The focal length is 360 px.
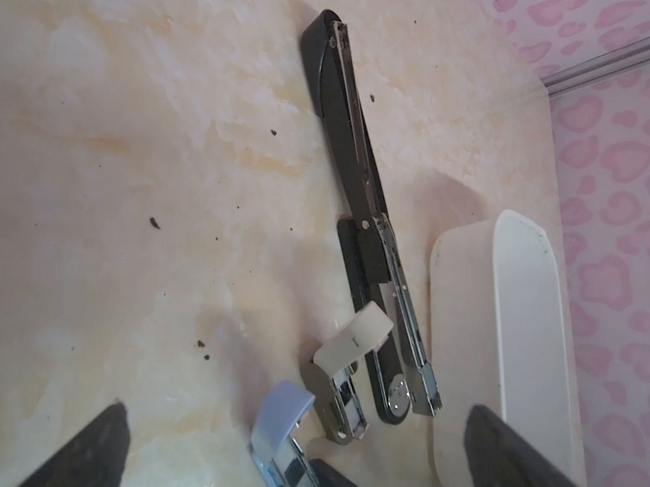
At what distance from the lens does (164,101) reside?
18.0 centimetres

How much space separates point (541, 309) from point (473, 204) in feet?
0.418

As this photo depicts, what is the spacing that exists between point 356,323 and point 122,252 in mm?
118

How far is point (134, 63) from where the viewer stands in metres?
0.171

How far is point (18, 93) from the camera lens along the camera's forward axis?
0.136 metres

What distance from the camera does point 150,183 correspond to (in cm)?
17.2

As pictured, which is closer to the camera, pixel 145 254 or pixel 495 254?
pixel 145 254

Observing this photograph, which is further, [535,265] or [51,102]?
[535,265]

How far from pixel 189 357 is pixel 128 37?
15.7 cm

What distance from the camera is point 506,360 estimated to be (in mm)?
418

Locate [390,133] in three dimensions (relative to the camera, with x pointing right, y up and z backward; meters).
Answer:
(0.059, 0.096, -0.331)

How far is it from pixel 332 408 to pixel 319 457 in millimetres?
32

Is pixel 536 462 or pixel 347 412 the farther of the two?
pixel 347 412

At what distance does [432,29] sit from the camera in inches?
16.30

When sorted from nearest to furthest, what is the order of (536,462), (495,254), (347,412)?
(536,462)
(347,412)
(495,254)

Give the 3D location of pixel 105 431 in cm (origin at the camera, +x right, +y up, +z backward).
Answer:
(-5.2, -4.1, -8.1)

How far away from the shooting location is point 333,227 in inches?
10.45

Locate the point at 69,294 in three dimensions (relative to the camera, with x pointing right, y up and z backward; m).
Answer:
(-0.110, -0.020, -0.145)

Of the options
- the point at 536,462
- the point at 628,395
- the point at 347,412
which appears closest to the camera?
the point at 536,462

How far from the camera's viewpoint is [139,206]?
16.8 cm

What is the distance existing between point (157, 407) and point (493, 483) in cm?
14.4

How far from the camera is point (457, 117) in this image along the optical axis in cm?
43.4

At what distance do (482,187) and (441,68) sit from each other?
0.481ft
